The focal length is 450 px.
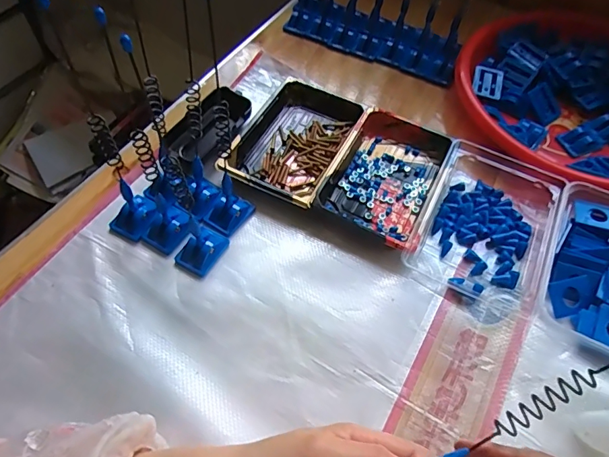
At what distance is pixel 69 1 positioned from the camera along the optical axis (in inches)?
42.42

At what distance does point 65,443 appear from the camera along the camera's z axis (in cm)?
26.1

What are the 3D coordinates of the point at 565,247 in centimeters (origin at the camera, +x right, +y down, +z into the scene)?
(24.4, 1.8, 41.9)

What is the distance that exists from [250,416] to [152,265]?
16.5 centimetres

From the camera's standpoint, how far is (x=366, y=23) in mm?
620

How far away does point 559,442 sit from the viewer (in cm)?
34.8

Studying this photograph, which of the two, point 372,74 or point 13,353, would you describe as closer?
point 13,353

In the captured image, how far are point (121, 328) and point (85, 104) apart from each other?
996 mm

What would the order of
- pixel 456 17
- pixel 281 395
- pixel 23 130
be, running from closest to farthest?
1. pixel 281 395
2. pixel 456 17
3. pixel 23 130

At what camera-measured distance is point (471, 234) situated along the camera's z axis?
0.446 metres

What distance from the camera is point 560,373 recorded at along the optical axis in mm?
381

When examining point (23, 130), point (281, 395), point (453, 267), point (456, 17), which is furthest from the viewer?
point (23, 130)

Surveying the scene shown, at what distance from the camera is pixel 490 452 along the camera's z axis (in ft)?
0.805

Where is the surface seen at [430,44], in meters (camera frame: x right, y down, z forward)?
(0.167, -0.244, 0.595)

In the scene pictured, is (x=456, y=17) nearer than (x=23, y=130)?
Yes

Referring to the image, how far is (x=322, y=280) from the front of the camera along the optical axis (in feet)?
1.357

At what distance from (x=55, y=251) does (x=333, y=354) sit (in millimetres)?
276

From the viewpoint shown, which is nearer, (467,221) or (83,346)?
(83,346)

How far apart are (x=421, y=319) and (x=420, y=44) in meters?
0.384

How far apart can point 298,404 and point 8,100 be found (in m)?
1.099

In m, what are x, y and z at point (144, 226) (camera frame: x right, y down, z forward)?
(-0.153, -0.002, 0.429)

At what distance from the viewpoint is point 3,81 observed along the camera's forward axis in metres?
1.098

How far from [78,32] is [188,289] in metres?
1.010
